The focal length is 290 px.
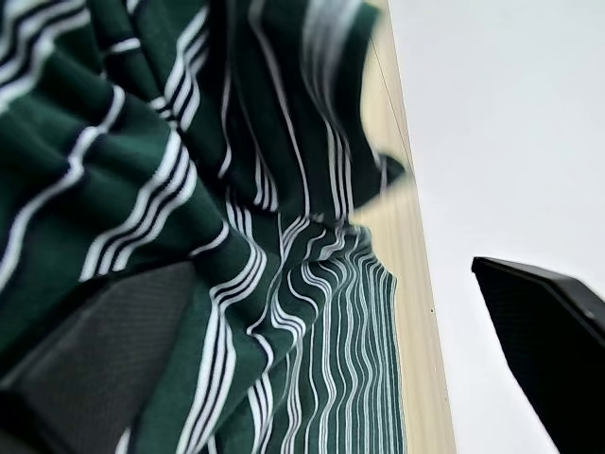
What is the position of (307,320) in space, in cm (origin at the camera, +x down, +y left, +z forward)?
(4.5, -0.2, 16.4)

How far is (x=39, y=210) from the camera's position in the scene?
6.7 cm

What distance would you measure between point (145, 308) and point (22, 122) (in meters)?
0.051

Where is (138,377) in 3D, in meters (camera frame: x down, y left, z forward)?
(0.035, 0.042, 0.074)

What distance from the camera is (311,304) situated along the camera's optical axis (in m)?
0.170

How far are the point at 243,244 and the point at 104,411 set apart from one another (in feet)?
0.190

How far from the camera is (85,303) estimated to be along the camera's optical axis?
0.199 ft

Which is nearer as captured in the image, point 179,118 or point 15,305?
point 15,305

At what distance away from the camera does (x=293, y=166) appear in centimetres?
11.8

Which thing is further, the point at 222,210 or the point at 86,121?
the point at 222,210

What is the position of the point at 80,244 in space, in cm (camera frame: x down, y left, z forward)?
(0.1, 5.8, 7.4)

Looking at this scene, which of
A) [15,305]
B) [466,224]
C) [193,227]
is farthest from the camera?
[466,224]

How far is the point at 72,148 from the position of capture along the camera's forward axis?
7.2cm

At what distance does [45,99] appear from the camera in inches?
2.84

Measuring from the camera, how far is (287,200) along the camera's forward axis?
0.125m

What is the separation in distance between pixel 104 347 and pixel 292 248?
8.9cm

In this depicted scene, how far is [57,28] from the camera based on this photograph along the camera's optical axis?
0.072 metres

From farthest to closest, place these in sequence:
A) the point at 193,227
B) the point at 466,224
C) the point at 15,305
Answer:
the point at 466,224
the point at 193,227
the point at 15,305

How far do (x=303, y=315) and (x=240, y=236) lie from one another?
0.252 ft

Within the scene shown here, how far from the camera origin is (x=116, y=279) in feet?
0.220

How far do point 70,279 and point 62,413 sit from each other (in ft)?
0.096

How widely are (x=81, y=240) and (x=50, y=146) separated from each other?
24mm

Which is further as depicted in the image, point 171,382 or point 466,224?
point 466,224
